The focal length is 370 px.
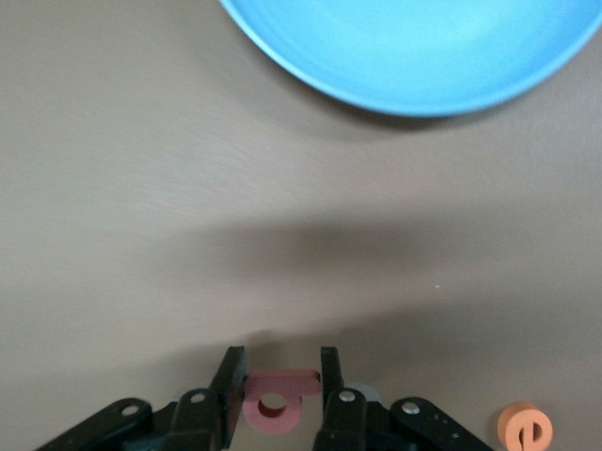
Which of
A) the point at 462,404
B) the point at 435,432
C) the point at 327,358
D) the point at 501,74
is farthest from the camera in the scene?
the point at 462,404

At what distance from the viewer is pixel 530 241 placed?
19.1cm

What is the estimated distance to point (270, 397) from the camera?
161 millimetres

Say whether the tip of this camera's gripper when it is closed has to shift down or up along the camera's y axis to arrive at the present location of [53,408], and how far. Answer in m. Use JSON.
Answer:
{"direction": "down", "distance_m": 0.029}

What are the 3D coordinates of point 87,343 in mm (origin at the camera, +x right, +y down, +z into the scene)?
(-109, 58, 182)

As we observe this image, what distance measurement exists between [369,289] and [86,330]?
0.475 ft

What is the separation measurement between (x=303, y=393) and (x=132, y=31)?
0.608 ft

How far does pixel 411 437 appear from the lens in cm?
9.9

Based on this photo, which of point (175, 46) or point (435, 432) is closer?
point (435, 432)

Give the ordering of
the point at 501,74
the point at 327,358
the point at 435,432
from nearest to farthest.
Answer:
the point at 435,432
the point at 327,358
the point at 501,74

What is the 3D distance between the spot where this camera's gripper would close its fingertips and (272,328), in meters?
0.026

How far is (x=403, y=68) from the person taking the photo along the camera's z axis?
0.587 feet

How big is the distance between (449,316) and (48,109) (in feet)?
0.742

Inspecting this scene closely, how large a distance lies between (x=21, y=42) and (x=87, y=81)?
34 millimetres

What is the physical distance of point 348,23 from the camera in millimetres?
179

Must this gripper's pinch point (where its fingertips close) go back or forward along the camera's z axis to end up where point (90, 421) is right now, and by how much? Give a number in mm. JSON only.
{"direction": "back", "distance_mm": 61}

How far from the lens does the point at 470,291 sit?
19.1 cm

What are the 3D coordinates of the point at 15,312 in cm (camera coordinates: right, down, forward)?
(-14.3, 4.1, 18.0)

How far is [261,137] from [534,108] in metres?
0.142

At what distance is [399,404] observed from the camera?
11.1 centimetres

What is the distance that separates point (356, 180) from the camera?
0.185m

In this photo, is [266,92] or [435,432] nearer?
[435,432]

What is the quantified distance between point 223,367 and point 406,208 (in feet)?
0.379

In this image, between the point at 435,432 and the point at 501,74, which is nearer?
the point at 435,432

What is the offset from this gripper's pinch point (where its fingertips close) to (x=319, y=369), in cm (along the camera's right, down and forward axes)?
(1.8, 1.1, 2.5)

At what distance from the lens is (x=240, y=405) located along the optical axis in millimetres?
148

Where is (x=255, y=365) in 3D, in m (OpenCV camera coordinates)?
(-0.025, 0.070, 0.188)
